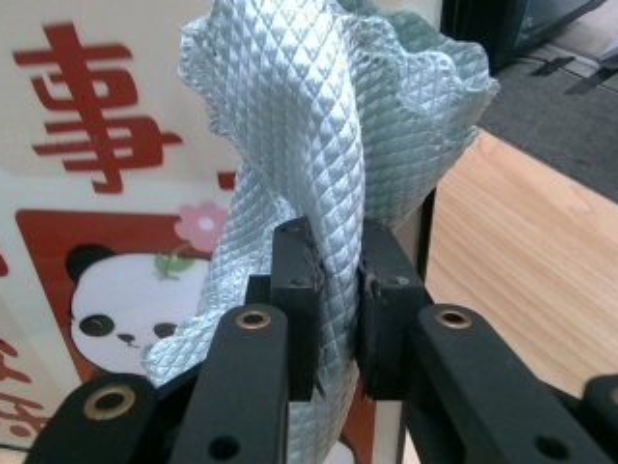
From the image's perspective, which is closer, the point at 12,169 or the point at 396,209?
the point at 396,209

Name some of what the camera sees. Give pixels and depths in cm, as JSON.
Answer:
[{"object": "cloth", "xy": [321, 124], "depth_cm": 7.7}]

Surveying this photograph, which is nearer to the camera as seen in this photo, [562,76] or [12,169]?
[12,169]

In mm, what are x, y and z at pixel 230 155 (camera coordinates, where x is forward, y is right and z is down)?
(98, -18, -18)

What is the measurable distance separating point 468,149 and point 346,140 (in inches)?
12.72

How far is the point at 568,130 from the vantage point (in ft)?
4.167

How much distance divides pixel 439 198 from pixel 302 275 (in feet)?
0.938

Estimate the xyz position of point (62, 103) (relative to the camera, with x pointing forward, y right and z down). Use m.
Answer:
(0.111, -0.067, -0.035)

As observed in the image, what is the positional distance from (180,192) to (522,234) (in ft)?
0.882

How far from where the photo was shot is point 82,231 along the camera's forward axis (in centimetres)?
13.7

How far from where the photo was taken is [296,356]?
3.03 inches

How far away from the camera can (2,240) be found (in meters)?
0.146

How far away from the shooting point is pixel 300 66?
0.075m

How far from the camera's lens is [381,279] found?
7.7cm

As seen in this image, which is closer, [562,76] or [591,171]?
[591,171]

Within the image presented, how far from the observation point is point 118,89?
107mm

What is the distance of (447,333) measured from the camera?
0.221 ft

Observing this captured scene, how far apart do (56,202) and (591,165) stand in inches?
53.88
